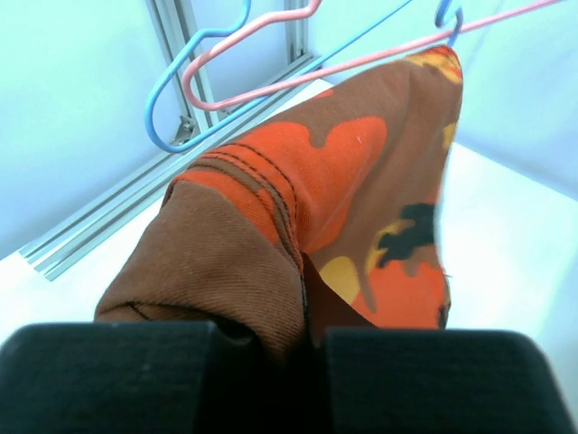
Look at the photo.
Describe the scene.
A dark gripper at the bottom holds a piece of brown fabric with orange, yellow and dark green patches. Pink and blue hangers are above it. Behind are a white surface, pale panels and metal framing.

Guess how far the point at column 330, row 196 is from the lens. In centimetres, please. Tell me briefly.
Roughly 12.1 centimetres.

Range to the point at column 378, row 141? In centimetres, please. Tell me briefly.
Depth: 15.0 centimetres.

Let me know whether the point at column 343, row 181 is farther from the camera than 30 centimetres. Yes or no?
No

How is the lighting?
The scene is brightly lit, with the white surface looking nearly washed out.

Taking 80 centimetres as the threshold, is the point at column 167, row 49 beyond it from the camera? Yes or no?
No

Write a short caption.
A gripper holds a camouflage-style patterned cloth near pastel hangers.

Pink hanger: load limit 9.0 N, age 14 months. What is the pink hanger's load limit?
9.0 N

